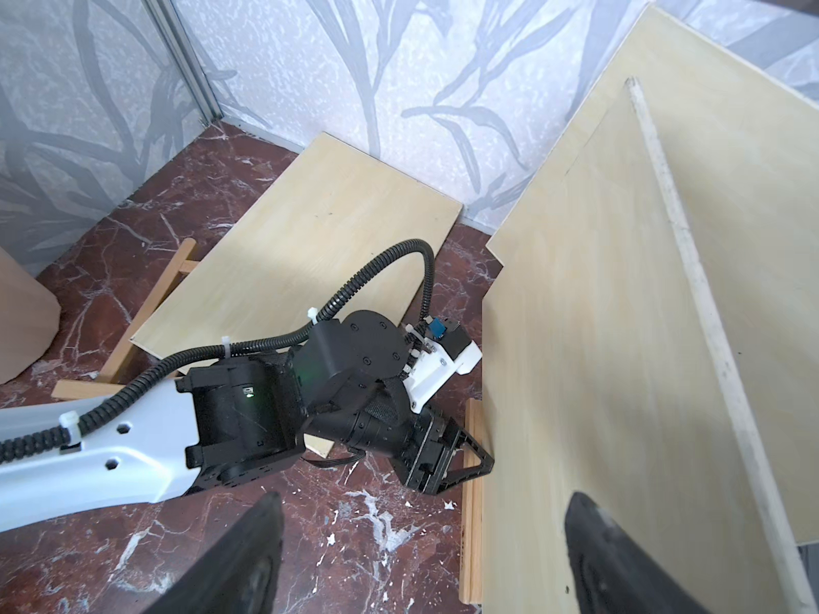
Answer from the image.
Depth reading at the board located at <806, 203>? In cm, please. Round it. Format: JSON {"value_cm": 29}
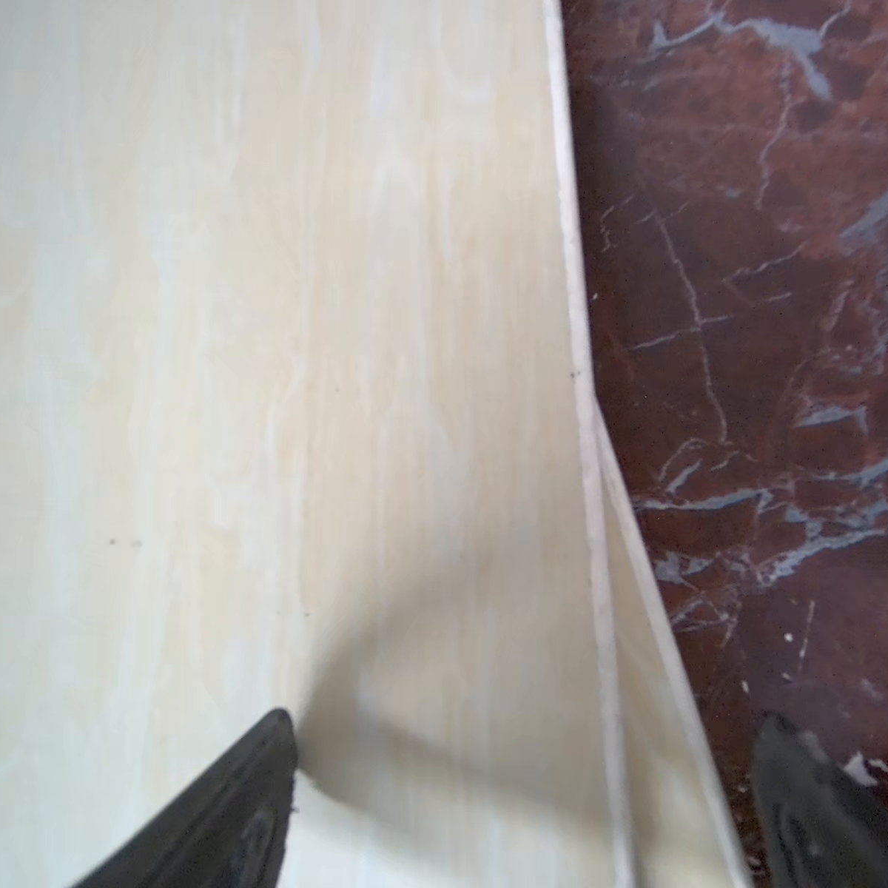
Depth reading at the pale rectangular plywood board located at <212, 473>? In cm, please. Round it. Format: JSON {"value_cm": 11}
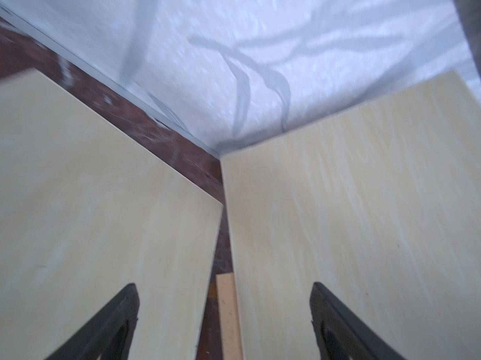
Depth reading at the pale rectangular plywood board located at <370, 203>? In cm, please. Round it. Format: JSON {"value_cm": 23}
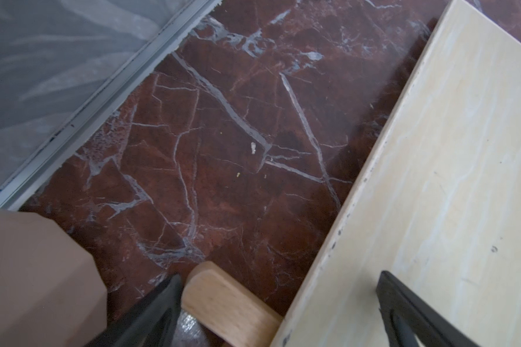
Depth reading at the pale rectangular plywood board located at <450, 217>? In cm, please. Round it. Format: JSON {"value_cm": 12}
